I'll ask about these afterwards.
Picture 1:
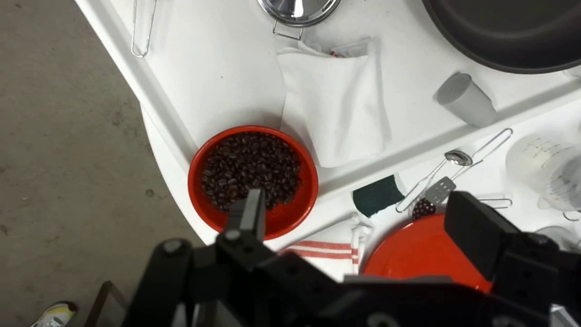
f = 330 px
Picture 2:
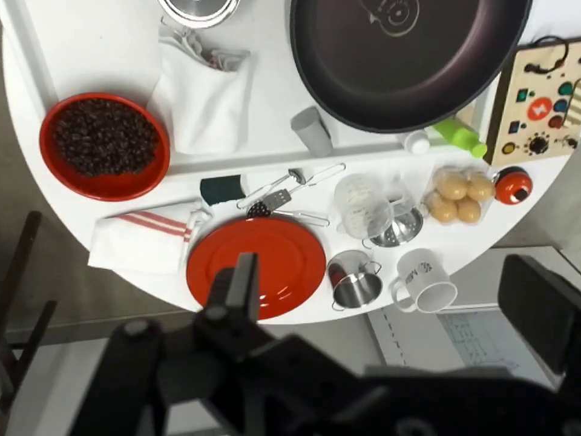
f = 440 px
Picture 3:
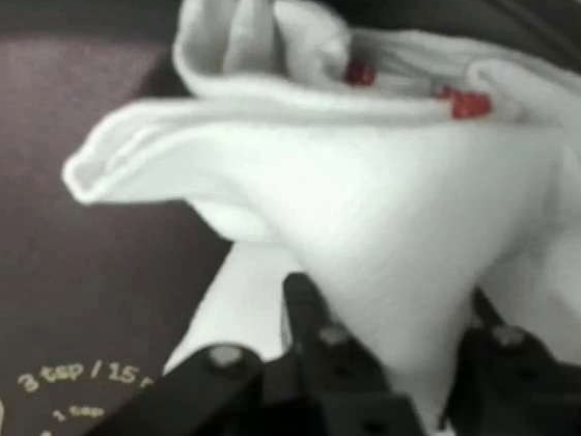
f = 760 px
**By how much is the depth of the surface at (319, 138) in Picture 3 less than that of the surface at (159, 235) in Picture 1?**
50.9 inches

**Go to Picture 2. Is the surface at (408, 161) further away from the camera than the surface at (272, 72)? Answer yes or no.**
yes

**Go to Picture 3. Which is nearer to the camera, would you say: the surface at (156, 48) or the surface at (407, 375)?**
the surface at (407, 375)

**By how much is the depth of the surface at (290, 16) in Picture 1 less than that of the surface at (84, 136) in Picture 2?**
9.1 inches

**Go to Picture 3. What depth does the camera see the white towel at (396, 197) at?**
about 5.4 inches

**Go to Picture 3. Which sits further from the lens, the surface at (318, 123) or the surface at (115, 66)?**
the surface at (115, 66)

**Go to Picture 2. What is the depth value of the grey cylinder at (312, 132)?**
about 25.2 inches

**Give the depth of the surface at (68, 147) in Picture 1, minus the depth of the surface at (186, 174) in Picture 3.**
43.8 inches

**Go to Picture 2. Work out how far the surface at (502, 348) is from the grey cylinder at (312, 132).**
about 51.1 inches

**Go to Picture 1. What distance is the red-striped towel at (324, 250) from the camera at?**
about 19.7 inches

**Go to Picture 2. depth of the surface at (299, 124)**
about 25.9 inches

